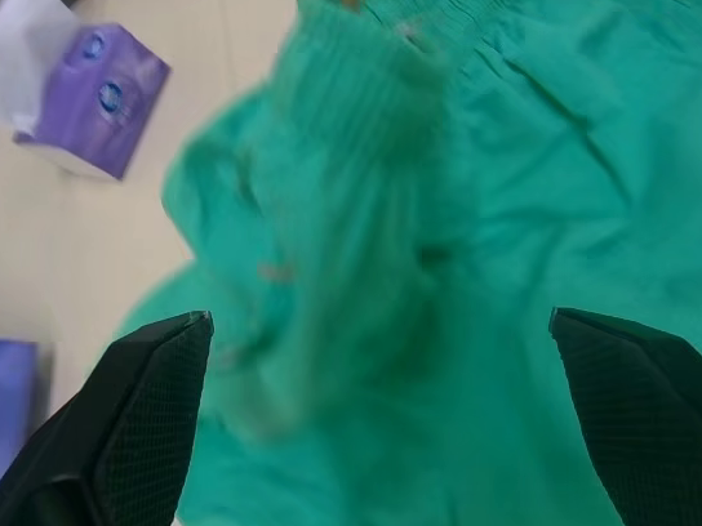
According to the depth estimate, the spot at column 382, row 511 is 20cm from the camera.
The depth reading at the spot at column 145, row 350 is 8cm.
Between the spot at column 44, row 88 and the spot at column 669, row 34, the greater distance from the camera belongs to the spot at column 44, row 88.
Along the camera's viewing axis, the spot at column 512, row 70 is 24cm out.
